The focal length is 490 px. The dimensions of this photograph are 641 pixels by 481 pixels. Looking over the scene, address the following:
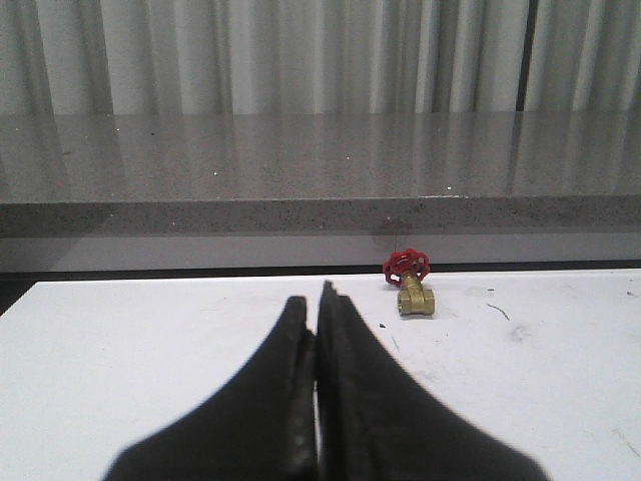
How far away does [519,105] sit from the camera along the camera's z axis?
1.165 meters

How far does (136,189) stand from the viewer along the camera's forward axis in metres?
0.584

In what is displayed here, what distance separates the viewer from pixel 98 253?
1.874 feet

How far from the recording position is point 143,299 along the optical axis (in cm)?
53.2

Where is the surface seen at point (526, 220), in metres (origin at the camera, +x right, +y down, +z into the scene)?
(0.233, 0.003, 0.562)

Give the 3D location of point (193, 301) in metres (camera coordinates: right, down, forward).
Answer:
(-0.137, 0.089, 0.528)

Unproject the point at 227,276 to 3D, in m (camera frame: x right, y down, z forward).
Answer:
(-0.112, 0.070, 0.591)

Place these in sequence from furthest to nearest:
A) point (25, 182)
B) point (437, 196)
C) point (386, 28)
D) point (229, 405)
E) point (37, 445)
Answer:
point (386, 28), point (25, 182), point (437, 196), point (37, 445), point (229, 405)

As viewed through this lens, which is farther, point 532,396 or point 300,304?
point 532,396

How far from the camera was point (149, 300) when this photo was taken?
530 mm

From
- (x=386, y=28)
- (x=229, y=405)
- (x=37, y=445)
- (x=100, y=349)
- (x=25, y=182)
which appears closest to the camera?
(x=229, y=405)

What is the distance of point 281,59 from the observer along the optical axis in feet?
3.690

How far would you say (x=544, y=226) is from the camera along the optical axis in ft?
1.859

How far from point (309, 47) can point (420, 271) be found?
2.341ft

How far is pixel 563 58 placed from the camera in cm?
113.5

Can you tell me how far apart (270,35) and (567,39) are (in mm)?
668

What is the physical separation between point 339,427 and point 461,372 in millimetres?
371

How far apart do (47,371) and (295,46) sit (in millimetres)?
881

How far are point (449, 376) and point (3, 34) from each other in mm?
1134

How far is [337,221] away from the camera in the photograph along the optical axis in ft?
1.845

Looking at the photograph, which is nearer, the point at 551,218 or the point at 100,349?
the point at 100,349

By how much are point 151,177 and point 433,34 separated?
0.740 metres

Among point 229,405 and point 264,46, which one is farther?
point 264,46
